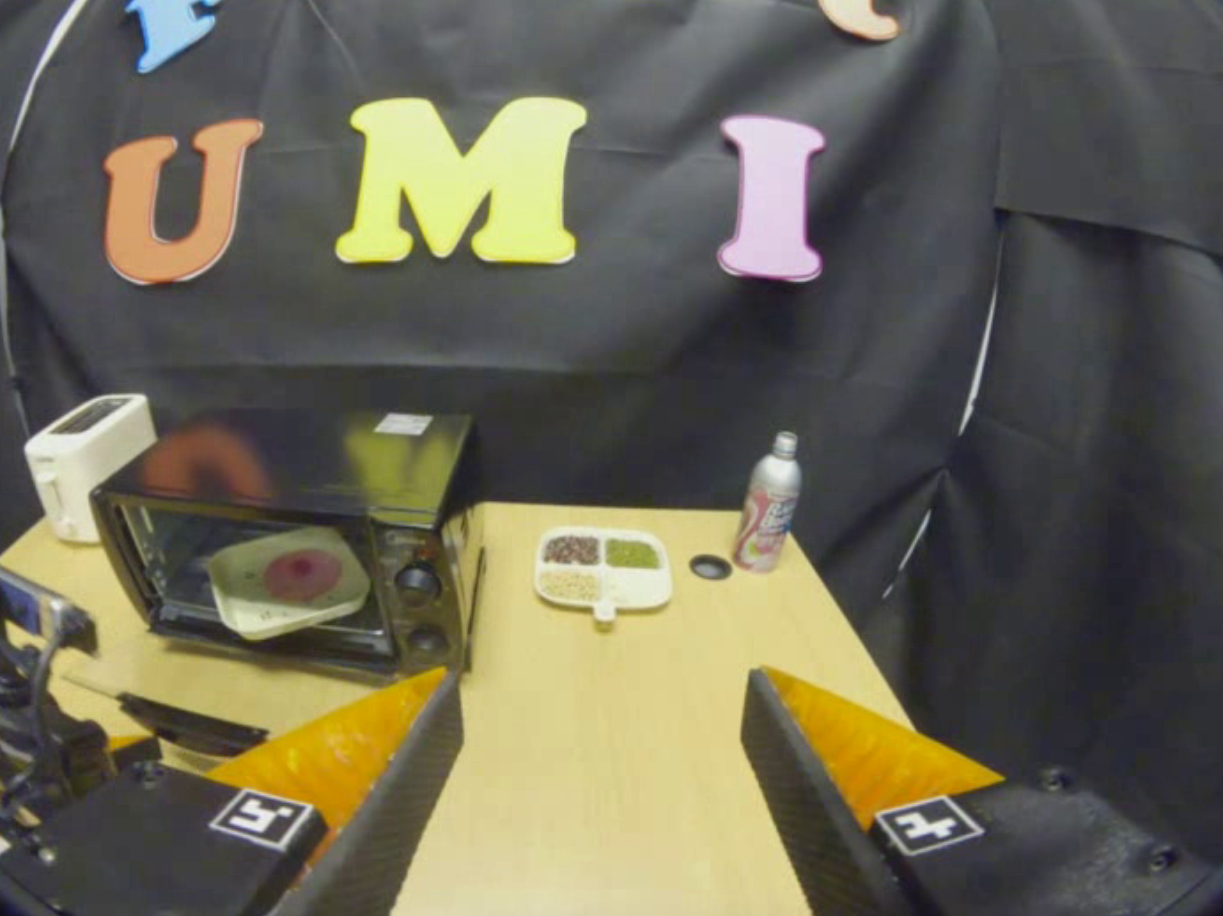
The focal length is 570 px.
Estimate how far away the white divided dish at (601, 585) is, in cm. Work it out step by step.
Physical span ≈ 15.3 cm
Edges: (534, 575), (669, 575)
Apparent span = 669 - 534 = 135 px
Depth = focal length · physical span / apparent span = 570 · 15.3 / 135 = 64.6 cm
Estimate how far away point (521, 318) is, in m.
0.751
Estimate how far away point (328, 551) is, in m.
0.505
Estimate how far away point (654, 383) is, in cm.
79.9
